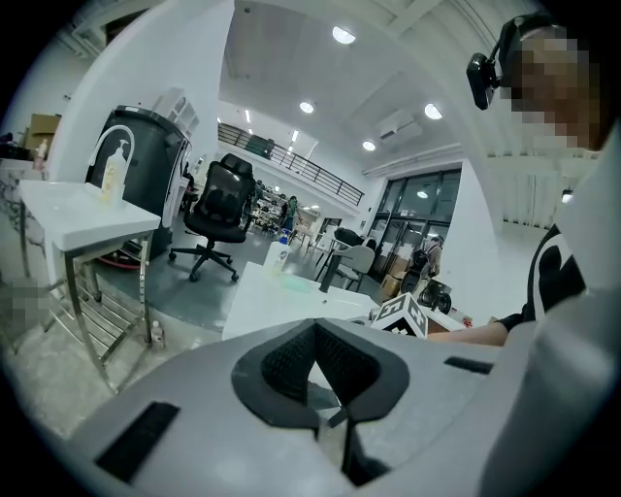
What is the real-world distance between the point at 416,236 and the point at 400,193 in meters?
2.251

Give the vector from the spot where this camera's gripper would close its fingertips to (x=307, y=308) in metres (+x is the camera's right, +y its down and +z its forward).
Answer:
(-0.023, 0.162, 0.373)

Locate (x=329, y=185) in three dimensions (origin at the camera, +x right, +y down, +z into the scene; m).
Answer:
(0.849, -2.855, 6.688)

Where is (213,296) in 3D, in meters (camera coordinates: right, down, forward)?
(-0.736, 0.385, 0.959)

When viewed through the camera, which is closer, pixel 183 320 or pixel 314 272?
pixel 183 320

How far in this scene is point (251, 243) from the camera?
3144 millimetres

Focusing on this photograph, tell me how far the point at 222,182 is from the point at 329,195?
5999mm

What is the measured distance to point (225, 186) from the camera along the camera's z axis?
1343mm

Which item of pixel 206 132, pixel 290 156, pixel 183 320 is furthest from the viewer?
pixel 290 156

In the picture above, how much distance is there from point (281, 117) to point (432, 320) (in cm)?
776.2

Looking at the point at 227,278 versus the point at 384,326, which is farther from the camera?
the point at 227,278

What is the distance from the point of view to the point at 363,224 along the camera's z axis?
21.697 feet

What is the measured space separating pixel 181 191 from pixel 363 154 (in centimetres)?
729.8

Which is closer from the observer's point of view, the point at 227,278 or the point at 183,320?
the point at 183,320

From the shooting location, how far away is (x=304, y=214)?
768.3cm

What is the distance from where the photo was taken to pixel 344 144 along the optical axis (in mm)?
6040

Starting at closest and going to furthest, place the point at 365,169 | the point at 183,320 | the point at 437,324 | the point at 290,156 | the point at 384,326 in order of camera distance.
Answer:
the point at 384,326 → the point at 183,320 → the point at 437,324 → the point at 290,156 → the point at 365,169

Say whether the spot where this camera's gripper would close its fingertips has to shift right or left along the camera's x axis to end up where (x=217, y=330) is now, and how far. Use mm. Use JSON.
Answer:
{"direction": "left", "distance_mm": 555}

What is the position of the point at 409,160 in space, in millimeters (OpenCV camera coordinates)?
(3787, -3283, 4579)

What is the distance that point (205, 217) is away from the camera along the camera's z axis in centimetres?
122.4

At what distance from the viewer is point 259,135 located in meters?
5.613

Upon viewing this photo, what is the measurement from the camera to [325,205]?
7.330 meters

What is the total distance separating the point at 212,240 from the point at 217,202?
1.377 ft

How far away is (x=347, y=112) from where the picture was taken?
14.639 feet

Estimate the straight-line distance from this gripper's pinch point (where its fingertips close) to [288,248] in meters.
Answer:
0.480

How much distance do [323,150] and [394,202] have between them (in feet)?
13.353

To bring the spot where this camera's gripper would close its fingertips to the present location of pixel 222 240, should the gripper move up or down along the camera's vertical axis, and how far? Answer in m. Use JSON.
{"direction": "up", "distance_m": 0.100}
